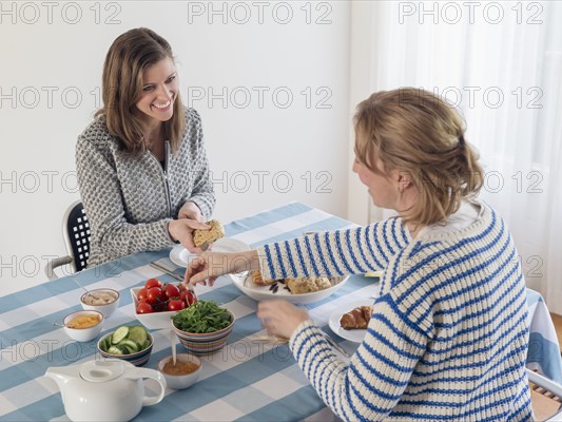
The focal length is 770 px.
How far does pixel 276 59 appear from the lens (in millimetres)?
3483

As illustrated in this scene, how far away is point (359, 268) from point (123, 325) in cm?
57

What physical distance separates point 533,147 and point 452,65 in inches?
19.8

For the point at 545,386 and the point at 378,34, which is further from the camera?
the point at 378,34

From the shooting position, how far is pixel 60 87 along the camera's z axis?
9.49 ft

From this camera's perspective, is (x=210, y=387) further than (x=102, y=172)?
No

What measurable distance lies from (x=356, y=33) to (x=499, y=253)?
2.49 meters

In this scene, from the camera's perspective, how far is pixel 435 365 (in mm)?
1352

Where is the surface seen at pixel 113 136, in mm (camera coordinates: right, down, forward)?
(-482, -214, 2221)

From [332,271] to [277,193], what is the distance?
1.92 meters

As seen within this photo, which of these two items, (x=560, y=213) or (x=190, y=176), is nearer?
(x=190, y=176)

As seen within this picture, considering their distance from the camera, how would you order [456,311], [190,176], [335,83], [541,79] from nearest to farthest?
1. [456,311]
2. [190,176]
3. [541,79]
4. [335,83]

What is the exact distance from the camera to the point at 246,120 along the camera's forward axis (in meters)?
3.48

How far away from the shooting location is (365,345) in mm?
1350

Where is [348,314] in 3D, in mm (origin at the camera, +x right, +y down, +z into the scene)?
(156, 240, 1777)

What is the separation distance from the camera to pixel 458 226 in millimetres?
1381

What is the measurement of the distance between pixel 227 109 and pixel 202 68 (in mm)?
233

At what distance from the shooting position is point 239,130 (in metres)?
3.47

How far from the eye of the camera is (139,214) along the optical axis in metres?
2.29

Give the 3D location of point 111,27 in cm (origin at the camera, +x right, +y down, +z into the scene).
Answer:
(-65, -70, 294)

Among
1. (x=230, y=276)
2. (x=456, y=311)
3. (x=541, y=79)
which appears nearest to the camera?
(x=456, y=311)

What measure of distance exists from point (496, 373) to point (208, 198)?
124 cm

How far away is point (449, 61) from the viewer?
3.35m
